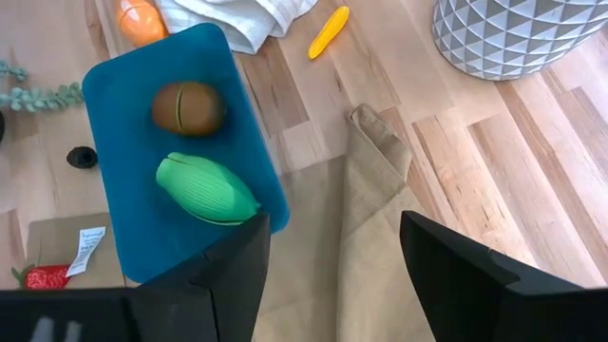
the brown round toy fruit depth along approach from the fingertips = 16.6 centimetres
planar fingertip move to the tan cloth located at (x=340, y=297) = right: 1.5 centimetres; down: 13.1 centimetres
TCP to the tan cloth located at (x=340, y=297) along tool axis = 10.6 centimetres
remaining fingertip advance to the strawberry = 12.1 centimetres
in-plane offset from the tool axis to the brown round toy fruit = left: 11.4 centimetres; up: 1.3 centimetres
fingers-to-strawberry vertical offset, gripper frame = down: 12.4 centimetres
